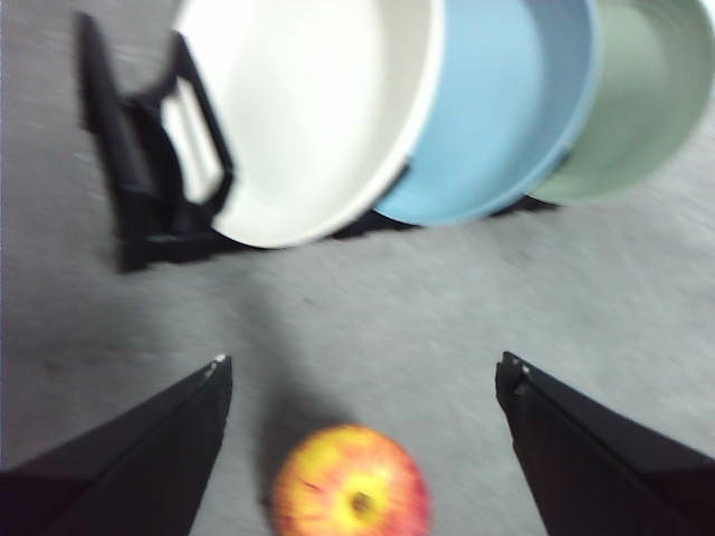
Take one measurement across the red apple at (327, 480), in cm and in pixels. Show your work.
Actual span ≈ 7.0 cm
Edges: (275, 480), (422, 480)
Apparent span = 422 - 275 = 147 px
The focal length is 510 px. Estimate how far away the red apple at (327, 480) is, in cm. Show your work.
Depth = focal length * actual span / apparent span = 510 * 7.0 / 147 = 24.3 cm
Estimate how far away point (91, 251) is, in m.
0.301
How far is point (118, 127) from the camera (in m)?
0.257
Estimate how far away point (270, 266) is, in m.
0.347
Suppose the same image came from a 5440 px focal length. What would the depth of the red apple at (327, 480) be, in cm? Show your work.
Depth = focal length * actual span / apparent span = 5440 * 7.0 / 147 = 259.0 cm
